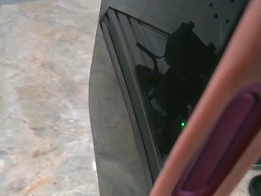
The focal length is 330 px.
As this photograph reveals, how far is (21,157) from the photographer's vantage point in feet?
1.188

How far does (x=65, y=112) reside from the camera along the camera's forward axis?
41.2 cm

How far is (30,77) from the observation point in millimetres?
471

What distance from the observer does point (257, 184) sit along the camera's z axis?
31.5cm

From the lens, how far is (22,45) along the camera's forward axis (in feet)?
1.754

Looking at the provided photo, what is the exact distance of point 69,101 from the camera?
42.7cm

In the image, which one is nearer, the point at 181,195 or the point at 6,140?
the point at 181,195

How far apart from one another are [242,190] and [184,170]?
295 millimetres

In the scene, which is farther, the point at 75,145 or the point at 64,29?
the point at 64,29

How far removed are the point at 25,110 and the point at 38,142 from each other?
0.198 ft

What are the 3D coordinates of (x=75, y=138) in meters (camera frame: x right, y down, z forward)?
(-0.064, 0.048, 0.377)

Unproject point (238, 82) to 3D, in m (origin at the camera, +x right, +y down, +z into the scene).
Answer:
(0.014, -0.002, 0.042)

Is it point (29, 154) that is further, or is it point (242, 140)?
point (29, 154)

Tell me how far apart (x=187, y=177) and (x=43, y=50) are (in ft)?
1.636

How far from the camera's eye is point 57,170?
347mm

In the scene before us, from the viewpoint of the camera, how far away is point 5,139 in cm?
38.3

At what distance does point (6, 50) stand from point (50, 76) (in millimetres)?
114
